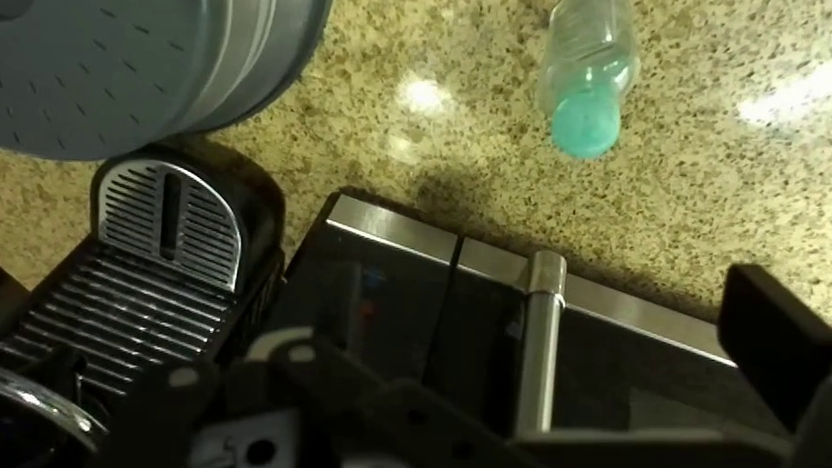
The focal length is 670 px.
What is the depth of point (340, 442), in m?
0.10
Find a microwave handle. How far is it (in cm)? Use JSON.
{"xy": [541, 344], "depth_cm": 28.9}
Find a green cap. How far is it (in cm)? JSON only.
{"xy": [585, 124], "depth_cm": 22.2}
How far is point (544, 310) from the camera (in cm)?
30.6
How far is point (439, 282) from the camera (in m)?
0.35
